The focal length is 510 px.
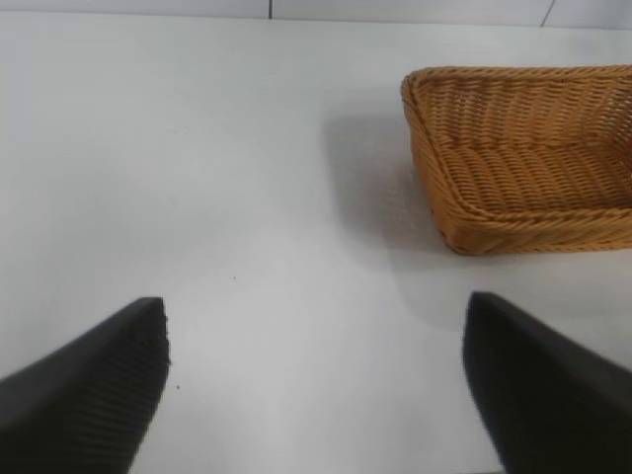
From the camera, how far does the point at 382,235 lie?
1.497 feet

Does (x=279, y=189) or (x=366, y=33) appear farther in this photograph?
(x=366, y=33)

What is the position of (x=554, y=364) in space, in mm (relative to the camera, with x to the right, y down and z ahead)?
(39, 24, 85)

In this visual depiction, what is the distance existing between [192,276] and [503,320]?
339 millimetres

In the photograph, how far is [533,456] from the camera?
0.302ft

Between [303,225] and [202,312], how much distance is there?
0.118 metres

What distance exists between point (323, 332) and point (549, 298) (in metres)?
0.197

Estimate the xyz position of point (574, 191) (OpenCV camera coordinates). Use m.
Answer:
(0.251, -0.030, 0.509)

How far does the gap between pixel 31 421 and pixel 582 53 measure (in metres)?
0.780

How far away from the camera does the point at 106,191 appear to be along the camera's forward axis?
0.456 m

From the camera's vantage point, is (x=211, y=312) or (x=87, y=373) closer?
(x=87, y=373)

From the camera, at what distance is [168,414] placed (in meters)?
0.347

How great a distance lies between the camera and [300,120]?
54.4 cm

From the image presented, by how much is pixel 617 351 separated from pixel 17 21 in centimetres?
71.1

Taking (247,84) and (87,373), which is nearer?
(87,373)

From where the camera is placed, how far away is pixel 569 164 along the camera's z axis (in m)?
0.533

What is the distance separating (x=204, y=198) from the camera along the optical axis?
46.1cm

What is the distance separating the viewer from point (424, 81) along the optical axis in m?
0.479

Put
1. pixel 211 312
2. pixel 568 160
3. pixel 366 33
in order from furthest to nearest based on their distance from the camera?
pixel 366 33 → pixel 568 160 → pixel 211 312

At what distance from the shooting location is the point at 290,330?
39.2 cm

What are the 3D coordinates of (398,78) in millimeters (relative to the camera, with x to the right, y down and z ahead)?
(92, -171, 611)

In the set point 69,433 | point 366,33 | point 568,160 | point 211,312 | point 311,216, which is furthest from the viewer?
point 366,33

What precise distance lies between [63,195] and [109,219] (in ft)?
0.166
